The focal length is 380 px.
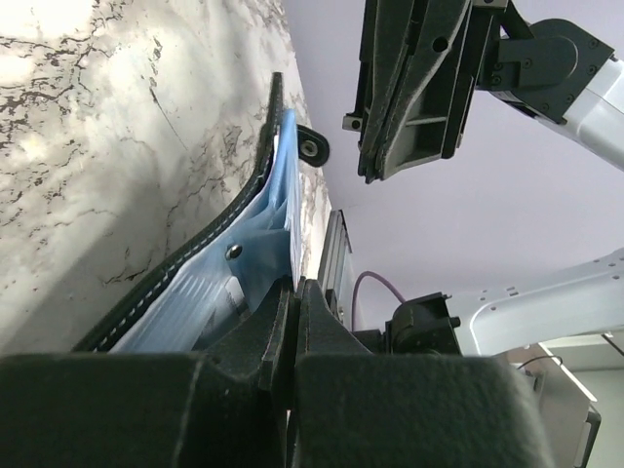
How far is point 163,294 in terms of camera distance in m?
0.105

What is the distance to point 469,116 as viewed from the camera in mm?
574

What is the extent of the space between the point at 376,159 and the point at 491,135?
485mm

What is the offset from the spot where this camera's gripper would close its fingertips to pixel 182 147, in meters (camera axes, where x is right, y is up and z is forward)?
(-0.065, 0.068, 0.056)

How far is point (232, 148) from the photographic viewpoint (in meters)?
0.271

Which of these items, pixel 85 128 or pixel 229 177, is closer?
pixel 85 128

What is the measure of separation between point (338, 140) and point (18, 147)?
535 mm

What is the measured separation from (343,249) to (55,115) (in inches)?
22.05

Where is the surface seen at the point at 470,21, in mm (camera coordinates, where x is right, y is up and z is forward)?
(89, 124, 217)

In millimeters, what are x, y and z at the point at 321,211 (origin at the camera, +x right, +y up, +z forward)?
(9, 40, 556)

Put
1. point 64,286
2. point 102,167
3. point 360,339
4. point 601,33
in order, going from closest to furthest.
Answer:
point 64,286 → point 102,167 → point 360,339 → point 601,33

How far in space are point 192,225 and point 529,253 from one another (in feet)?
2.148

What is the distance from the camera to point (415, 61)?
19.5cm

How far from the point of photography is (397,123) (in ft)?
0.617

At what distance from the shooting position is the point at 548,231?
0.652 meters

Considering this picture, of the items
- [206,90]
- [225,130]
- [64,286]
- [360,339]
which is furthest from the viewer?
[360,339]

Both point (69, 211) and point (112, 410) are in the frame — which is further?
point (69, 211)

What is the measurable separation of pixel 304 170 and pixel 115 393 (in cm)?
46.5

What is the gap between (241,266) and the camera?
0.125 metres

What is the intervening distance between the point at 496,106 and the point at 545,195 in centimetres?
17.5

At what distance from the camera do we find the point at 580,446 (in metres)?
0.631

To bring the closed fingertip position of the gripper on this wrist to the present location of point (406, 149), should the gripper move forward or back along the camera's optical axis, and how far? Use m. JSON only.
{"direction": "forward", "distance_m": 0.066}

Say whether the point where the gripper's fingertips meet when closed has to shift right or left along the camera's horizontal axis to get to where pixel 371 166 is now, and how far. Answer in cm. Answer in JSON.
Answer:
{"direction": "right", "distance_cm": 3.4}

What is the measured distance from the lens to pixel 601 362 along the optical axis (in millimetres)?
2692

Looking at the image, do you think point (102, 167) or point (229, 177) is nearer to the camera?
point (102, 167)

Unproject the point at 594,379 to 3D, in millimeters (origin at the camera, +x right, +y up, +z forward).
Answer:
(1907, -964, 2583)

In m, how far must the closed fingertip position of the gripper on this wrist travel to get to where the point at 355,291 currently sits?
0.469
